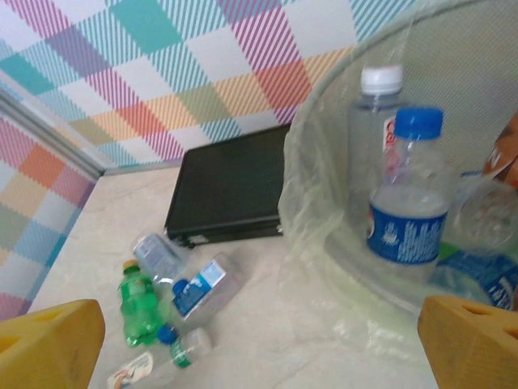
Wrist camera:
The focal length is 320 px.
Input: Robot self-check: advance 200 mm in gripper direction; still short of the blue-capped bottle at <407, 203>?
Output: no
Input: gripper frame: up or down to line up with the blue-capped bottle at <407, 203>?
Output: down
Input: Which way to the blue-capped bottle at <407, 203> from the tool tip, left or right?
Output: right
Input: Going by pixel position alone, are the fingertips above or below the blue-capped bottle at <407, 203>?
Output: below
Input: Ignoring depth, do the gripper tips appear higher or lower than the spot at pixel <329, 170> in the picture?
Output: lower
